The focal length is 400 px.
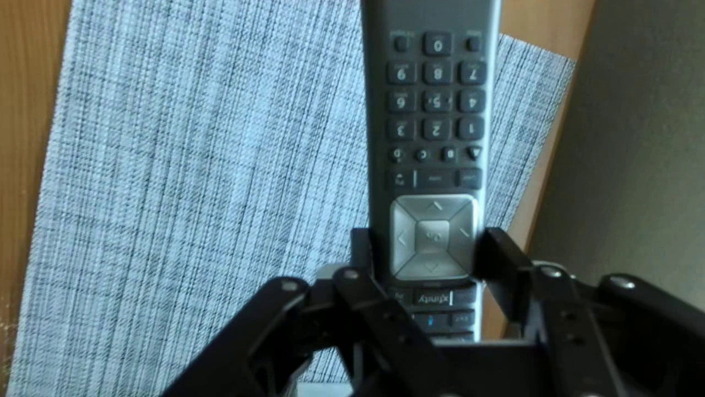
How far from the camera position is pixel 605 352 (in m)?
0.084

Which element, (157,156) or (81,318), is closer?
(157,156)

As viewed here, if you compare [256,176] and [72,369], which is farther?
[72,369]

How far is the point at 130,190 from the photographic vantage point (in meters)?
0.286

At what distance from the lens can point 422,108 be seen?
0.146 meters

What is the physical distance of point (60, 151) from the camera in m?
0.276

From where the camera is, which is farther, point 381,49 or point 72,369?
point 72,369

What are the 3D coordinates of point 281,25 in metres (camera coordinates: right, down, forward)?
(-0.049, -0.117, 0.270)

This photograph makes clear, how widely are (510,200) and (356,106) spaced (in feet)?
0.456

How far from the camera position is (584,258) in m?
0.328

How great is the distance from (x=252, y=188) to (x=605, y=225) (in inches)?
10.85

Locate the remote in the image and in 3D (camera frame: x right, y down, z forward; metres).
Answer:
(435, 113), at (0.029, -0.032, 0.146)

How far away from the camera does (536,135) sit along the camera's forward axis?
30.1 centimetres

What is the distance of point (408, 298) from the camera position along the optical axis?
16.0 cm

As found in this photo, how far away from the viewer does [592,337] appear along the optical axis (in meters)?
0.089

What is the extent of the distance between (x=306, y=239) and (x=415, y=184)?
0.554 ft

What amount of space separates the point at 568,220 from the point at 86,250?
0.365m

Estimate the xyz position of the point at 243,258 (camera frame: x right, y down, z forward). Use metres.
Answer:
(-0.084, 0.044, 0.305)
